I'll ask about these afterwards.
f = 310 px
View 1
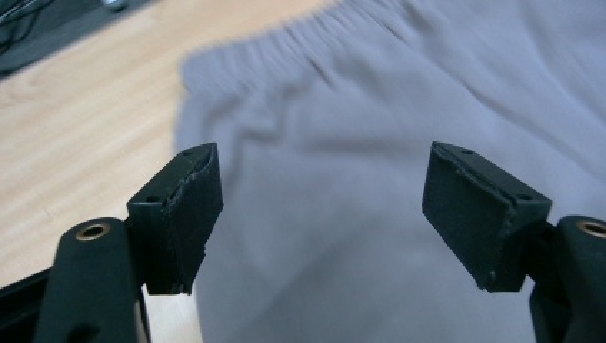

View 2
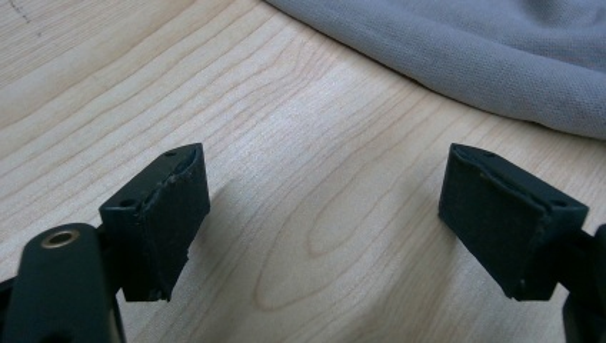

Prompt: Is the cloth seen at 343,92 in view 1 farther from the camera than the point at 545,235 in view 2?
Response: yes

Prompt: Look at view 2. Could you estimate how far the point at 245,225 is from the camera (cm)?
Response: ~10.4 centimetres

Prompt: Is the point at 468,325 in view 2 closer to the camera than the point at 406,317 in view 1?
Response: yes

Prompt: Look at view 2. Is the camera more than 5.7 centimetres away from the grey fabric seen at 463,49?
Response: yes

